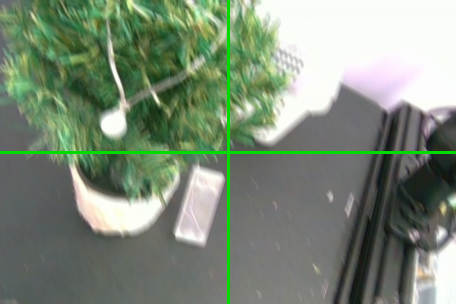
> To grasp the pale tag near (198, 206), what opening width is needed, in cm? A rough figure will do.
Approximately 3 centimetres.
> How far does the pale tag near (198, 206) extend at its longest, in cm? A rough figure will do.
Best guess, 8 centimetres.
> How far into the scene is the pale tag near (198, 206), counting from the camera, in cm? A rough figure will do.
The depth is 38 centimetres.
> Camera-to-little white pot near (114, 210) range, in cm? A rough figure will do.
About 33 centimetres from the camera.
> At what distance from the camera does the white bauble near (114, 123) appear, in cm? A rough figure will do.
Maybe 22 centimetres.
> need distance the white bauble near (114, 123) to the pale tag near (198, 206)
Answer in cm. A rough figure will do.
They're about 18 centimetres apart.
